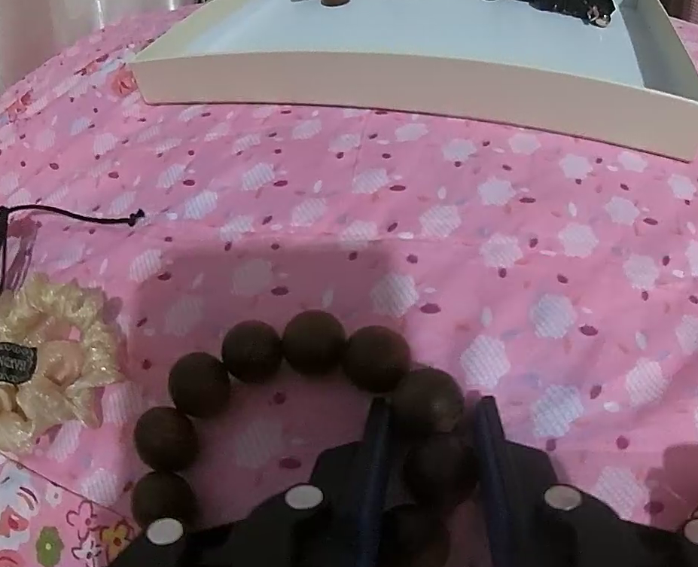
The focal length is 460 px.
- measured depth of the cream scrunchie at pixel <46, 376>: 14 cm
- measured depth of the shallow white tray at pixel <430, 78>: 20 cm
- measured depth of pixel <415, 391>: 11 cm
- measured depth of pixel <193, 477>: 12 cm
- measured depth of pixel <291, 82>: 23 cm
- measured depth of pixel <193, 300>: 16 cm
